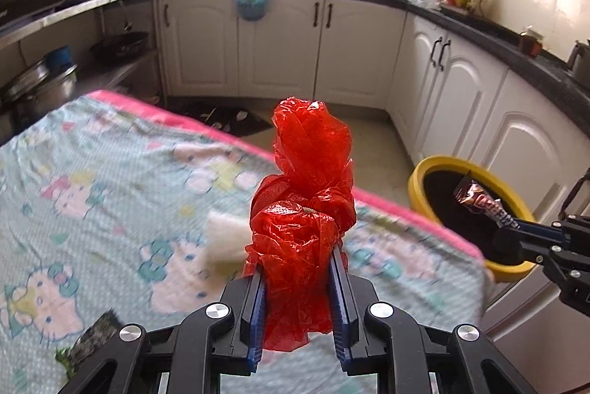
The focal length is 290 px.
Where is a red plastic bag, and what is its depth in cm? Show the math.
Location: (301, 209)
Edges: (250, 215), (342, 236)
Apparent span = √((342 − 250)² + (236 − 215)²) = 94 px
True span ≈ 3.8 cm
Depth = focal length × true span ÷ apparent span = 290 × 3.8 ÷ 94 = 11.7 cm
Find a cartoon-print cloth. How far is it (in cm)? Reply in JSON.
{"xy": [85, 217], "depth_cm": 26.4}
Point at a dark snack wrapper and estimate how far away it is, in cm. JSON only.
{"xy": [469, 194], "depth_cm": 17.0}
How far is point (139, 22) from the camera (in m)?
1.143
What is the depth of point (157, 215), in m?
0.279
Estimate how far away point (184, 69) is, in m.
1.375
